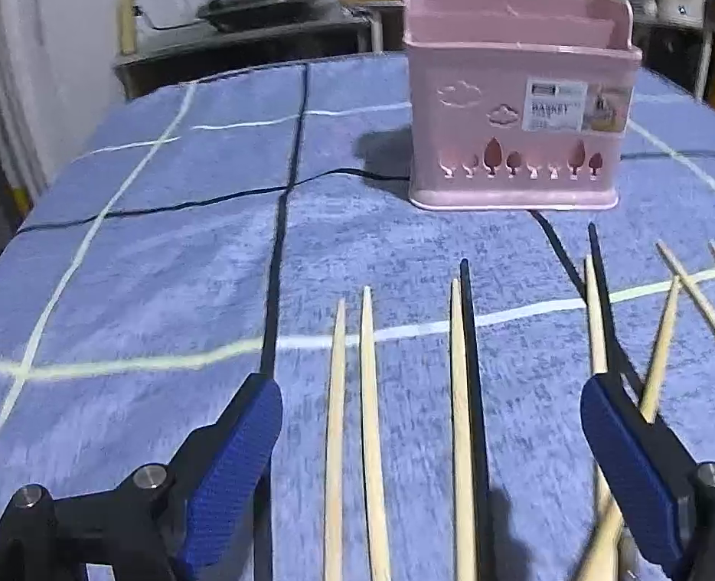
Could you estimate how far the table seen at [132, 300] is from the camera (cm)?
approximately 26.0 centimeters
how far is it point [662, 440] to the table seen at [132, 300]
Report lengths in cm.
approximately 26.9 centimeters
Does the basket seen at [518, 116] appear closer to the camera than point [652, 16] in this picture?
yes
How far would I have to move to get from point [677, 135] to the basket seen at [518, 116] in a straight line (cm)?
approximately 24.4 centimeters
In three-dimensional space, how far apart are point [138, 17] and point [652, 16] (cm)?
approximately 153.5 centimeters
Let me know the depth of point [544, 482]. Report lengths in cm.
approximately 15.7 centimeters
whats closer to the camera point [138, 17] or point [662, 440]
point [662, 440]
